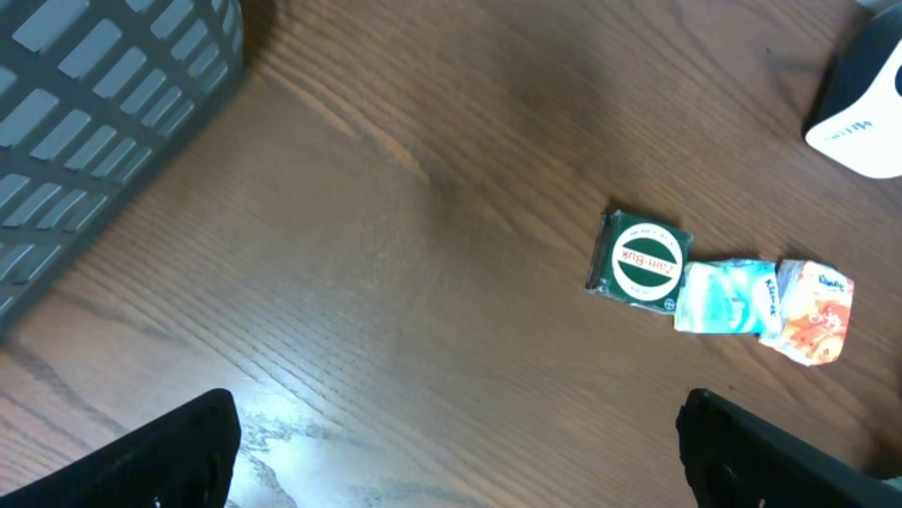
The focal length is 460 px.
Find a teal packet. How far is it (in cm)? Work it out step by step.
Location: (727, 304)
Opposite edges: (680, 293), (778, 299)
Apparent size = √((778 − 680)² + (299 − 293)²) = 98 px
Physical size ≈ 7.6 cm
Depth = focal length × physical size ÷ apparent size = 460 × 7.6 ÷ 98 = 35.7 cm
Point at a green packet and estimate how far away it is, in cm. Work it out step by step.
Location: (640, 254)
Opposite edges: (628, 302), (651, 220)
Apparent size = √((651 − 628)² + (302 − 220)²) = 85 px
Physical size ≈ 6.2 cm
Depth = focal length × physical size ÷ apparent size = 460 × 6.2 ÷ 85 = 33.6 cm
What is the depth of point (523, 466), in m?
0.332
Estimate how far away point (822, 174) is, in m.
0.390
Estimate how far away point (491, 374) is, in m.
0.334
